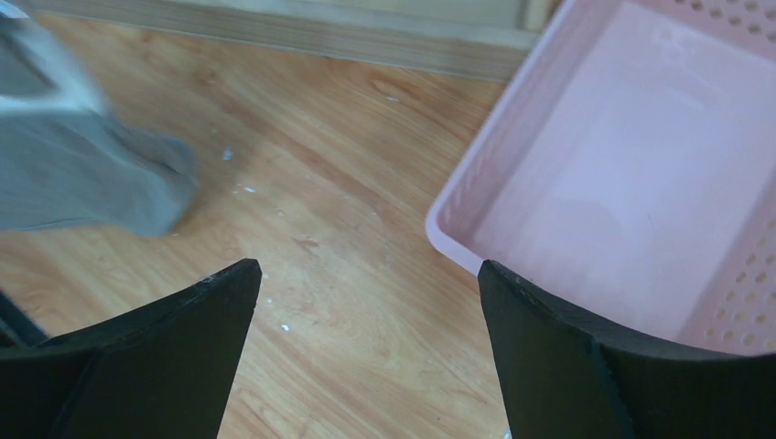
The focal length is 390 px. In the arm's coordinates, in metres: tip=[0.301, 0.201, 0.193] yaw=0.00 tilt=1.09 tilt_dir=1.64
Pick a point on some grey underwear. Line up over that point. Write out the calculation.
Grey underwear: at (83, 183)
Going straight down, the gripper lands at: (403, 289)
Error right in the picture: about -0.292 m
Error up in the picture: about 0.094 m
Picture right, in the arm's axes = (cos(yaw), sin(yaw)) = (cos(0.00), sin(0.00)) = (1.000, 0.000)
Picture up, in the arm's axes = (-sin(yaw), cos(yaw)) = (0.000, 1.000)
Move = error right * picture right + error up * picture up = -0.292 * (1.000, 0.000) + 0.094 * (0.000, 1.000) = (-0.292, 0.094) m
Target = tip + move = (0.301, 0.201) + (-0.292, 0.094) = (0.009, 0.295) m
Length of the move = sqrt((-0.292)^2 + 0.094^2) = 0.307 m
Lined up to begin with (within 0.02 m)? 0.307 >= 0.02, so no
